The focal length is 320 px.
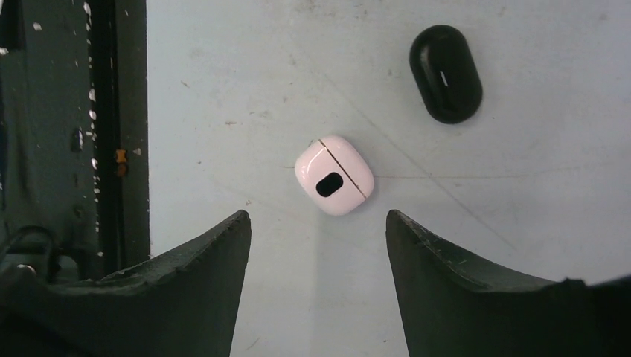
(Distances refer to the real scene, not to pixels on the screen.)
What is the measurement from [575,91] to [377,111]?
0.154 metres

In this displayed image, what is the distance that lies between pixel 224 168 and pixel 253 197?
0.097 feet

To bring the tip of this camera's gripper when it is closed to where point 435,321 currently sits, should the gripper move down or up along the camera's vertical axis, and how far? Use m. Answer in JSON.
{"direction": "down", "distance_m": 0.021}

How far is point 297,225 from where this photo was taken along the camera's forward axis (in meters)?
0.244

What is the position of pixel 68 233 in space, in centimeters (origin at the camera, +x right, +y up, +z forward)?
(-18.0, -3.9, 22.8)

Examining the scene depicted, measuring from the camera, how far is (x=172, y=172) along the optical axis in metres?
0.229

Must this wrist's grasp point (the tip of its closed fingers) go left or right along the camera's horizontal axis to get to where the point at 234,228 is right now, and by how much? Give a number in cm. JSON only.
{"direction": "left", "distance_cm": 3.1}

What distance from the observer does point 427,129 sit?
0.779 ft

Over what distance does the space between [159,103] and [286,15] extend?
105 millimetres

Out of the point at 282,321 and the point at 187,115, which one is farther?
the point at 282,321

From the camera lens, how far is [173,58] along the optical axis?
0.215 m

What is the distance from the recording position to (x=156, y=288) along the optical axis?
6.7 centimetres

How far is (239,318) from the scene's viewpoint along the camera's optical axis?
10.03 inches

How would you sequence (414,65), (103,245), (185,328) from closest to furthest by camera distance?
(185,328) → (414,65) → (103,245)

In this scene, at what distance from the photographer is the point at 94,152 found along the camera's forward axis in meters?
0.220

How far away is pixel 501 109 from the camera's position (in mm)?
239

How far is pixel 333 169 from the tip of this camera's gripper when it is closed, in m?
0.069

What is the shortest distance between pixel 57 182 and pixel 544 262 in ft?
1.248

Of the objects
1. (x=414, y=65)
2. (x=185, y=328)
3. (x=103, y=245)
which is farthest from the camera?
(x=103, y=245)

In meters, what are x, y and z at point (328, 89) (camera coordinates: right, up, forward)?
(0.007, 0.063, 0.227)

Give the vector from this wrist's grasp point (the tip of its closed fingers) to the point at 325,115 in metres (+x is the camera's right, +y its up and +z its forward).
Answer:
(0.006, 0.063, 0.080)

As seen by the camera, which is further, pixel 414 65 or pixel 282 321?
pixel 282 321

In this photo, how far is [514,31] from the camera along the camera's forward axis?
0.750ft

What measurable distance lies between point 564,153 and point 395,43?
0.526 feet

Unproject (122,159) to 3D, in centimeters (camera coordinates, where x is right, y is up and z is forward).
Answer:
(-14.4, 1.4, 23.4)

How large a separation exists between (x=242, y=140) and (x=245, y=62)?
0.174 feet

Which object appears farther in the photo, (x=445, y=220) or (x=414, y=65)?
(x=445, y=220)
